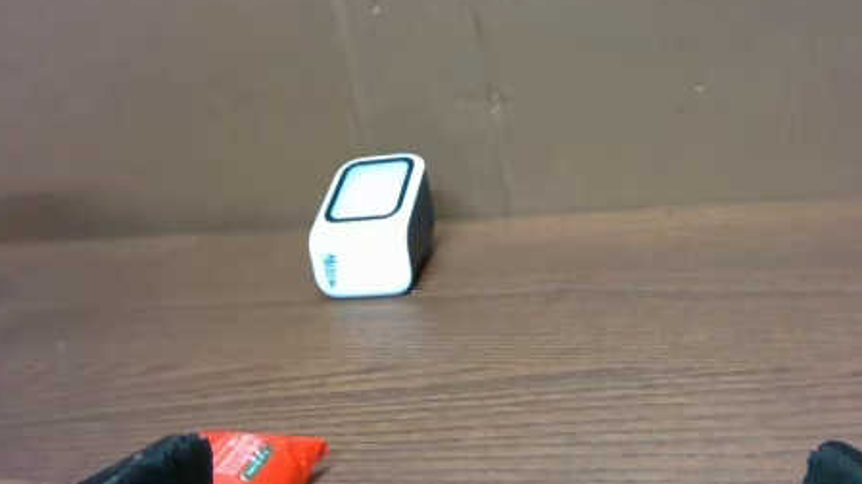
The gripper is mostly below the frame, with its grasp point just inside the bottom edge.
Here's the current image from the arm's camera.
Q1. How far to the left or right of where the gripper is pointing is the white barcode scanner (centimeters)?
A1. 11.7 centimetres to the left

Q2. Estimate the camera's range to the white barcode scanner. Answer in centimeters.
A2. 51.6 centimetres

